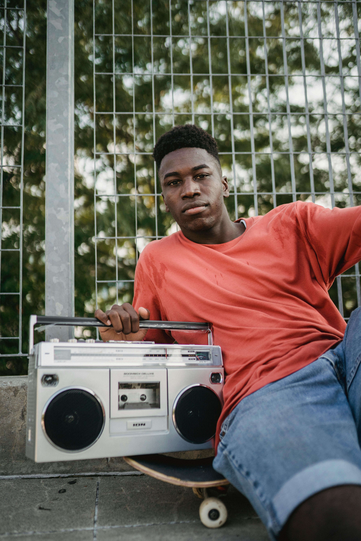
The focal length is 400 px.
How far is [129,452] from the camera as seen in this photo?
104 cm

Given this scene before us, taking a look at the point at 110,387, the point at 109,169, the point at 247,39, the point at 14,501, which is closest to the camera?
the point at 110,387

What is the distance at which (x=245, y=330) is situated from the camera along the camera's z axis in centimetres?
117

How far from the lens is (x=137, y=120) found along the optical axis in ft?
10.7

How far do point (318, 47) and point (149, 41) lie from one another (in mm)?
1277

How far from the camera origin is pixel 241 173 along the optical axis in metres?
3.28

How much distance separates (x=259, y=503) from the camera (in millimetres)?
821

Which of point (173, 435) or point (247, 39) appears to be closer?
point (173, 435)

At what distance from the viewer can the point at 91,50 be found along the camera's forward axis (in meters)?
2.98

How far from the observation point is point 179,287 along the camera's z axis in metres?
1.30

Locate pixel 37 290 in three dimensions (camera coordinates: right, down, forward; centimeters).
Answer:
(-109, 15, 305)

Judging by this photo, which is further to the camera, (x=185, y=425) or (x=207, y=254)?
(x=207, y=254)

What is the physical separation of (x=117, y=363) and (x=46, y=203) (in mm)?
940

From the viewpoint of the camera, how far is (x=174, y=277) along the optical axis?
1.32m

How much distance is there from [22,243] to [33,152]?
5.35 feet

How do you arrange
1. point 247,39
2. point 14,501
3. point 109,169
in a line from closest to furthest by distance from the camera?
point 14,501 → point 247,39 → point 109,169

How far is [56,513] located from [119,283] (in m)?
2.08

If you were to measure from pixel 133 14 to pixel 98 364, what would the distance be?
7.98 ft

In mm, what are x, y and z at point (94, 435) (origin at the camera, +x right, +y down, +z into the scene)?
(-221, 423, 1022)

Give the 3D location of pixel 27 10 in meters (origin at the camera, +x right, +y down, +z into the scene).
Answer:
(-1.03, -1.75, 2.68)

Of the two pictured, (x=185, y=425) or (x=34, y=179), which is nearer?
(x=185, y=425)

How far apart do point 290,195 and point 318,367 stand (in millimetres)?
2534

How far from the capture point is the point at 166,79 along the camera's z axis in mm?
3117
